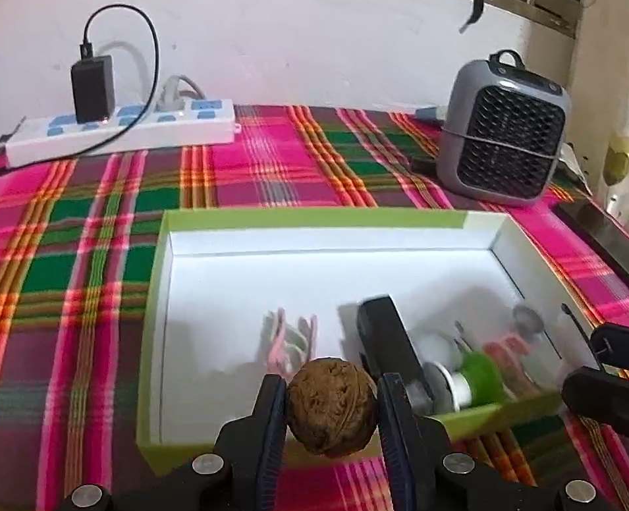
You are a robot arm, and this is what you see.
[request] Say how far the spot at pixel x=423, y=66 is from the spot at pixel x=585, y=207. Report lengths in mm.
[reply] Estimated: 294 mm.
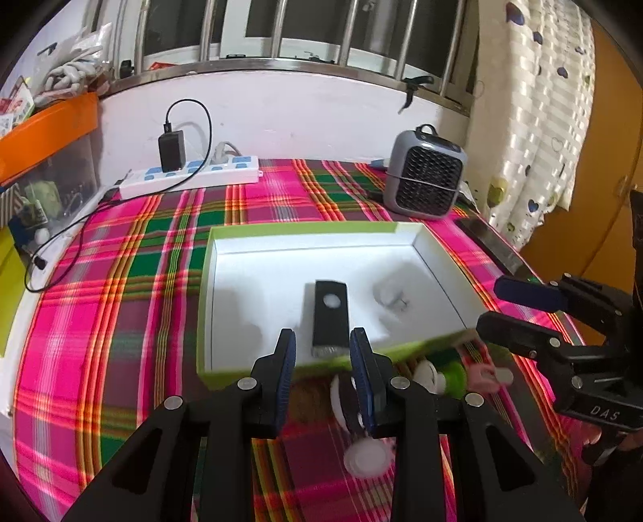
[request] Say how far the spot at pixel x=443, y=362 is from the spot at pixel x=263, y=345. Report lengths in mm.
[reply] Estimated: 154 mm.
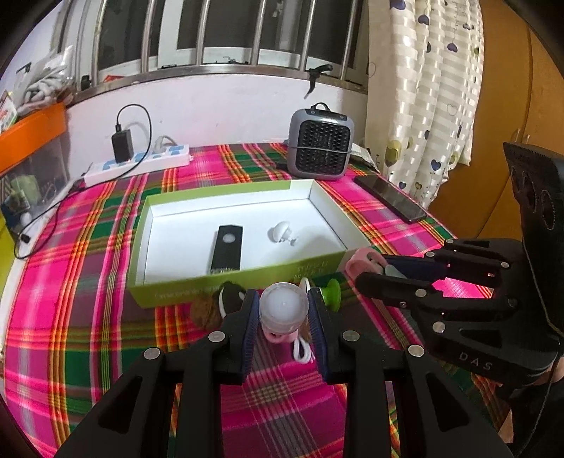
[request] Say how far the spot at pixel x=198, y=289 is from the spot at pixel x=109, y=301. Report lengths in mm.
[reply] Estimated: 107 mm.
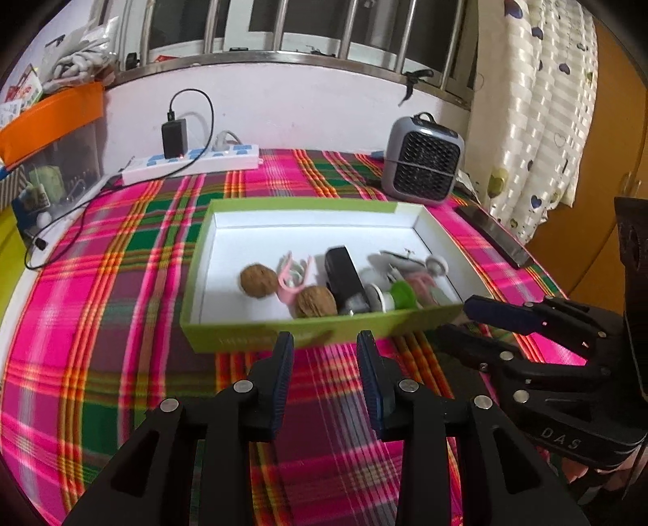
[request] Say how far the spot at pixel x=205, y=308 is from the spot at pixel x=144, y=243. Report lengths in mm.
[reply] Estimated: 126 mm.
